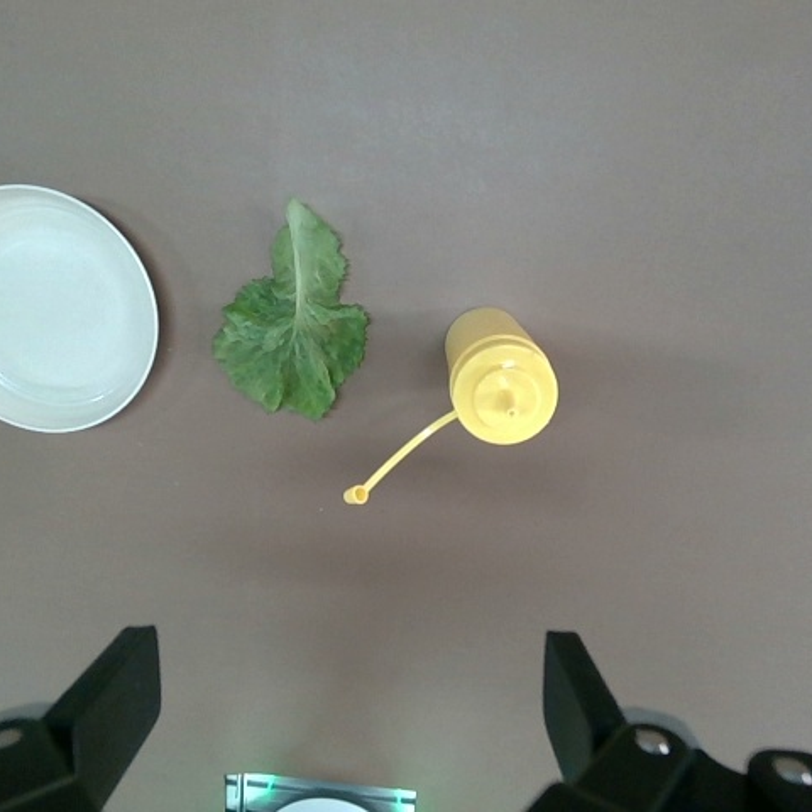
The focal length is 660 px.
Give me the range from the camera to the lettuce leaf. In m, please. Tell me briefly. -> Roughly 0.52 meters.
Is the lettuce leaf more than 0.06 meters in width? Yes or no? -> yes
